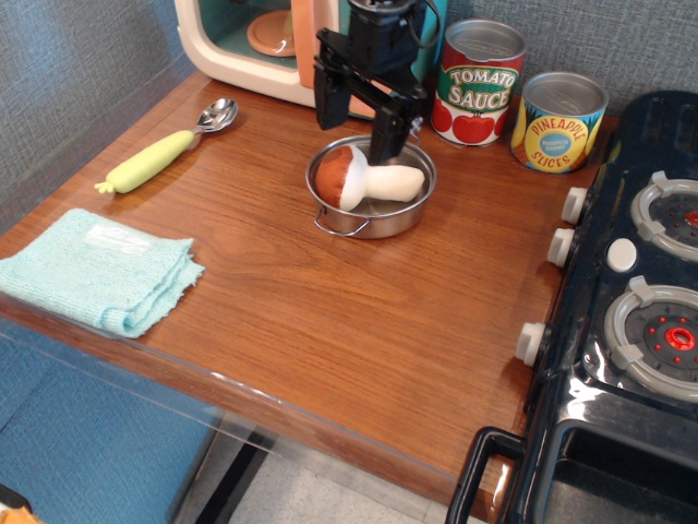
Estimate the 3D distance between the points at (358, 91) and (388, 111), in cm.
4.0
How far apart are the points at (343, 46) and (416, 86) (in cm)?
6.7
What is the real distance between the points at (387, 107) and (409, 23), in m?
0.056
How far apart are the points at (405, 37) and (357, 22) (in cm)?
3.5
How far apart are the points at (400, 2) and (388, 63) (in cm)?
4.1
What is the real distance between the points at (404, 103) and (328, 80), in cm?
6.8
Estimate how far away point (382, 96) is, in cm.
46.0
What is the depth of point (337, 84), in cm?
48.9
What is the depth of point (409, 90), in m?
0.436
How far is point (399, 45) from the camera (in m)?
0.445
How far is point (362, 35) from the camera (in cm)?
43.4
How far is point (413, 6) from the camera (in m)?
0.431
